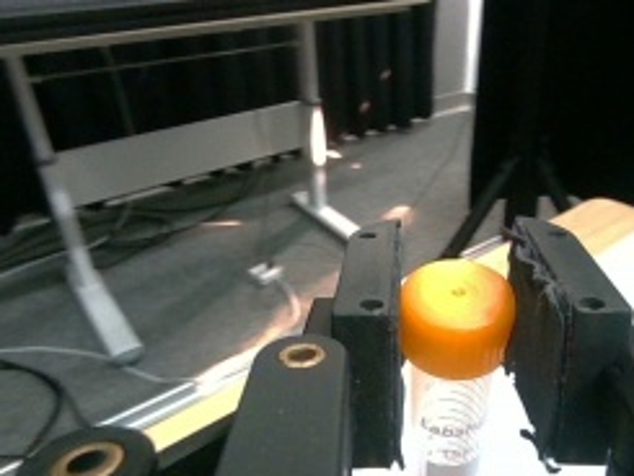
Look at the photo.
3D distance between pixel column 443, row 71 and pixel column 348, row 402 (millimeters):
2943
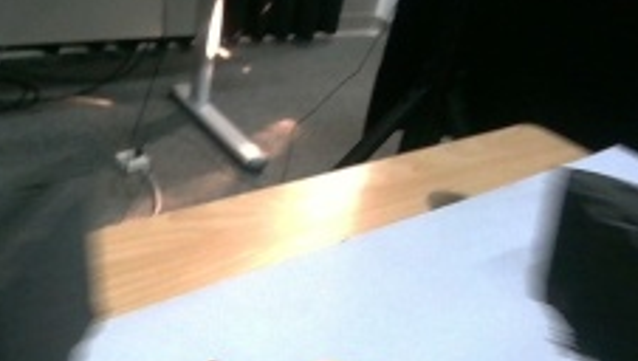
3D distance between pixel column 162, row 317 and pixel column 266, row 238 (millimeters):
130
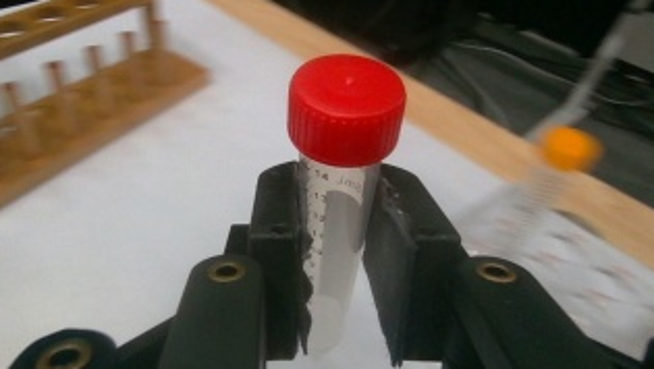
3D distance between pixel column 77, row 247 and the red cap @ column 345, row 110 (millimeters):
261
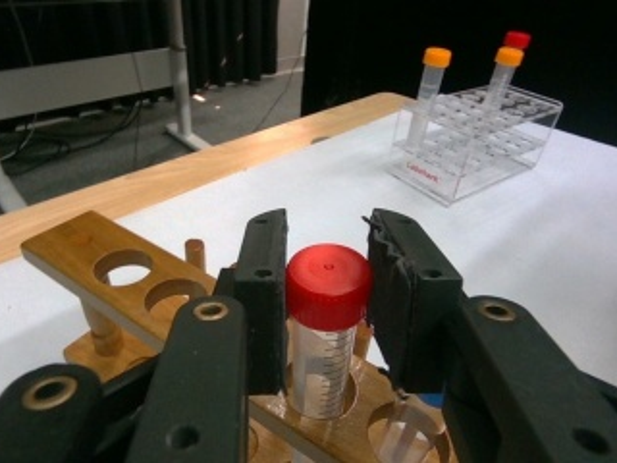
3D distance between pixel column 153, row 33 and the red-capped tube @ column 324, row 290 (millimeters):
2276
